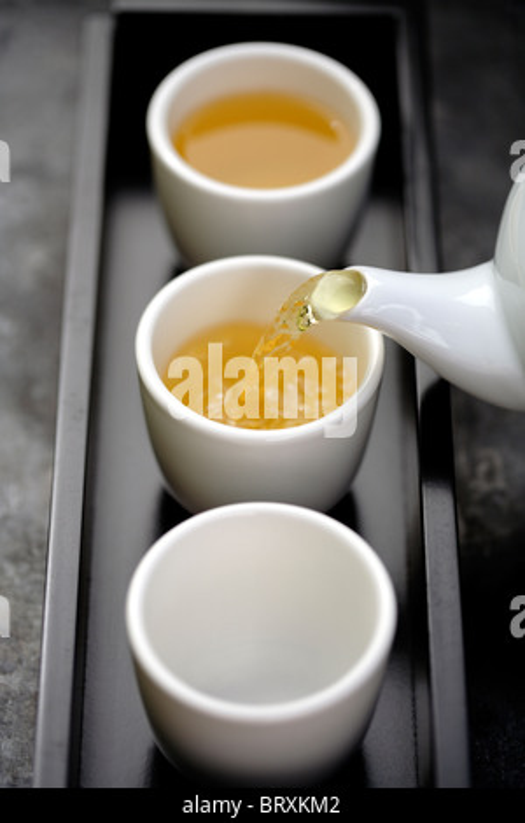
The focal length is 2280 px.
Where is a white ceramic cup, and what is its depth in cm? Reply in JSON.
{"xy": [259, 643], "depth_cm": 68.5}
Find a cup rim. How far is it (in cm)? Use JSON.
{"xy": [275, 708], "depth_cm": 60.8}
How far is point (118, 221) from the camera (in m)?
0.827
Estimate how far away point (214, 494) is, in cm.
69.8
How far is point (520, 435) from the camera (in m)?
0.833
